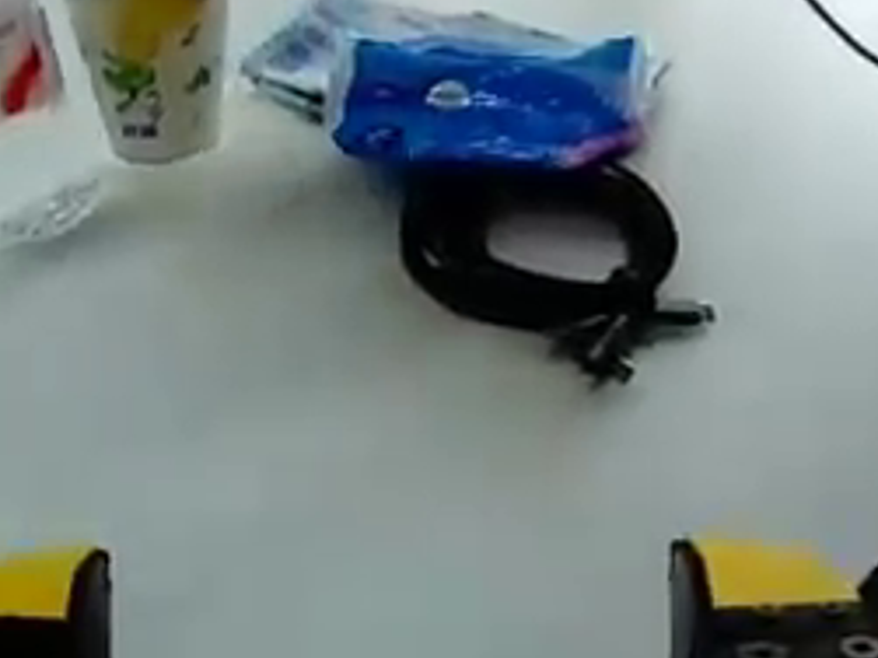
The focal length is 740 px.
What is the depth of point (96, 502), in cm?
20.6
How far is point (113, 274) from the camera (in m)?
0.288
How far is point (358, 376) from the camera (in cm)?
24.3
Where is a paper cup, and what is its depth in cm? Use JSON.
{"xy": [155, 106], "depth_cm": 29.4}
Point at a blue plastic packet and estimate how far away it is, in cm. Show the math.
Position in the image: (414, 99)
Edge pixels: (327, 103), (641, 103)
Size in pixels = 641 - 327 = 314 px
Actual size ~ 13.5 cm
Distance from the camera = focal length * actual size / size in pixels = 740 * 13.5 / 314 = 31.8 cm
